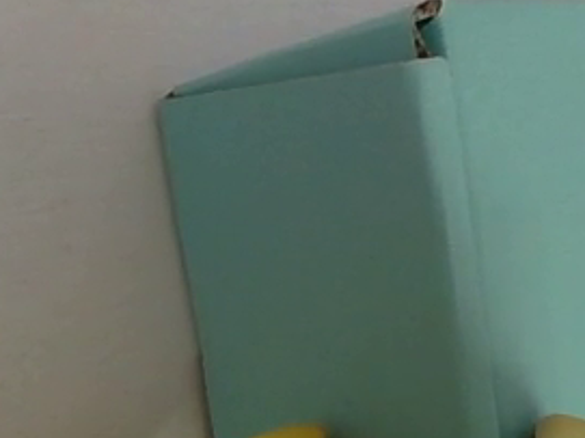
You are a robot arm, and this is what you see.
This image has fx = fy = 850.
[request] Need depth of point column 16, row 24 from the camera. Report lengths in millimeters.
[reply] 92mm
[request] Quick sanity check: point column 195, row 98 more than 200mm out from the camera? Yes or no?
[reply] No
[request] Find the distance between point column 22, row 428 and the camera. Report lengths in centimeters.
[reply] 9.3cm
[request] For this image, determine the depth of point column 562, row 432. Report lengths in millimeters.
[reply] 84mm
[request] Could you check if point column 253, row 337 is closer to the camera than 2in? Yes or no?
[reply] No
